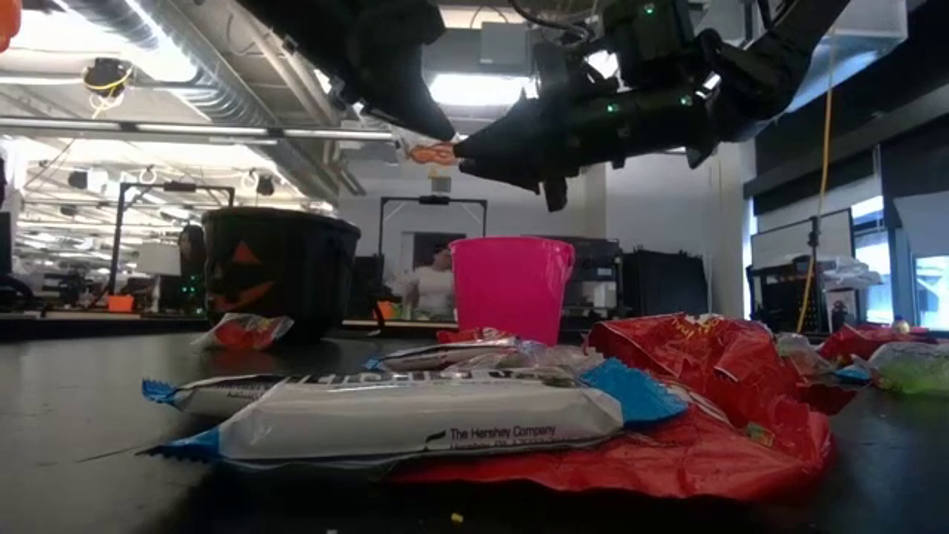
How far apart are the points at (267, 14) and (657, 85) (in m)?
0.309
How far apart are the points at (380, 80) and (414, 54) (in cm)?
2.8
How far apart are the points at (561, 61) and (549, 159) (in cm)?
11.8
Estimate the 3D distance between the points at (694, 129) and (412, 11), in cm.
24.6
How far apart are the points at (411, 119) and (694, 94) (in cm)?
23.3
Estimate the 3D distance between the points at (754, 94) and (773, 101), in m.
0.022
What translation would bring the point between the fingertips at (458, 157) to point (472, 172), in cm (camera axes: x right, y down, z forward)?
1.2, 1.2, 0.9
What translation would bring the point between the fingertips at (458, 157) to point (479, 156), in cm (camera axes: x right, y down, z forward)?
1.9, 0.3, -2.1
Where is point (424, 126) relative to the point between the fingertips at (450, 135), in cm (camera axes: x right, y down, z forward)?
-2.0, -0.1, -2.3
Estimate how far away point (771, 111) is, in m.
0.381
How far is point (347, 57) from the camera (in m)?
0.359
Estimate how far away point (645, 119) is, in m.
0.398
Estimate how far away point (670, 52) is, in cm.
40.1
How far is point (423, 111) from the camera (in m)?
0.402
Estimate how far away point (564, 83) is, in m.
0.338
